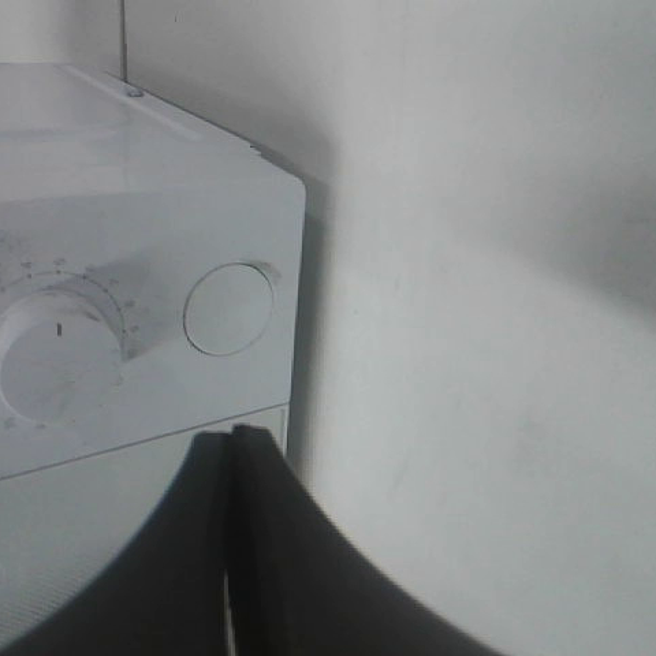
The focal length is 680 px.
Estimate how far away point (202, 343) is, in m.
0.239
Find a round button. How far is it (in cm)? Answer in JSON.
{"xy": [230, 304], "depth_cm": 23.6}
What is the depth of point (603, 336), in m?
0.153
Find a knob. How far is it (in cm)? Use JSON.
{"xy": [56, 349], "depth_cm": 19.8}
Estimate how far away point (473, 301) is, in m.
0.190
